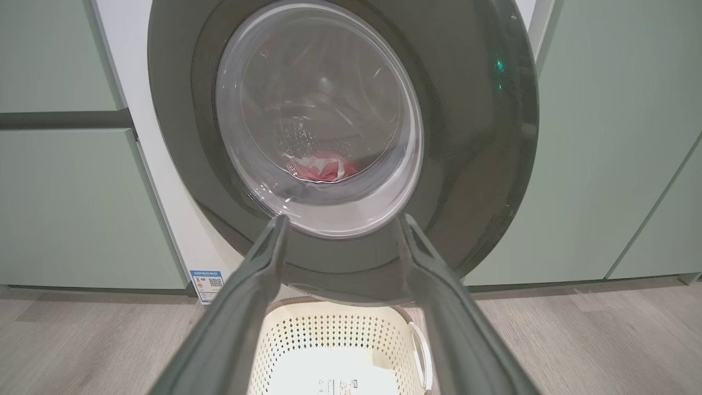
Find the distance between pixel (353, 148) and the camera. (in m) 0.482 m
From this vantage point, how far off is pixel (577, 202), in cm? 54.4 cm
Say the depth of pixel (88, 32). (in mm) 349 mm
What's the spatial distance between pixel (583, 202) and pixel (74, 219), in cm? 104.2 cm
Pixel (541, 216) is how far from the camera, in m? 0.558 m
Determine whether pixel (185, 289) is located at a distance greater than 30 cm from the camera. yes
